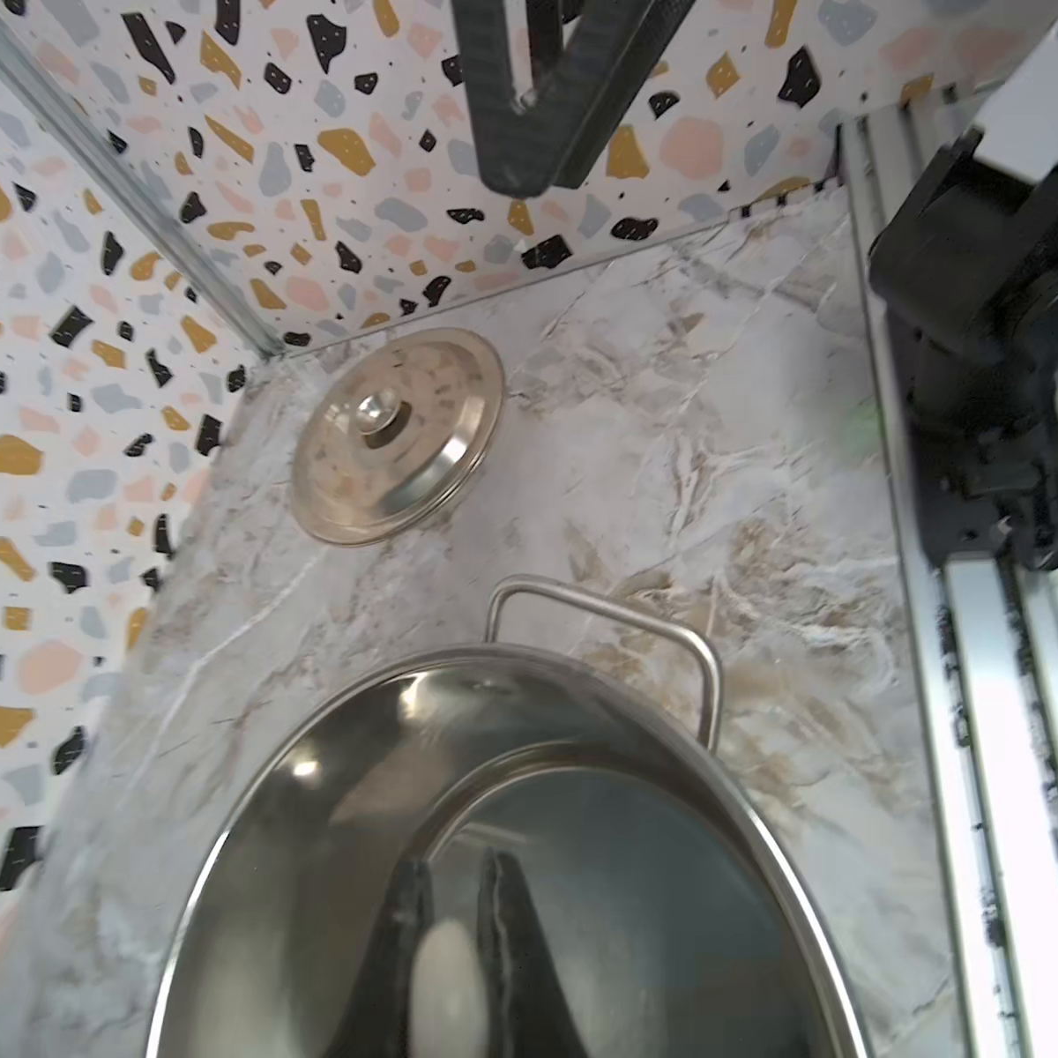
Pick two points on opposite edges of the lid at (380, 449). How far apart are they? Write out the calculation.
Real size ≈ 25.7 cm
Edges: (303, 527), (487, 343)
Size in the image = √((487 − 303)² + (527 − 343)²) = 260 px
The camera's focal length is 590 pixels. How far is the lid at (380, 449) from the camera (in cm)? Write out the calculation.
Distance = focal length × real size ÷ size in the image = 590 × 25.7 ÷ 260 = 58.3 cm
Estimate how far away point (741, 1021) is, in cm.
28.3
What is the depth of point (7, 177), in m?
0.60
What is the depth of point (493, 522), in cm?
50.2
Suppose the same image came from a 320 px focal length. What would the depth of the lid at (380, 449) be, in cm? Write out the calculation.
Distance = focal length × real size ÷ size in the image = 320 × 25.7 ÷ 260 = 31.6 cm
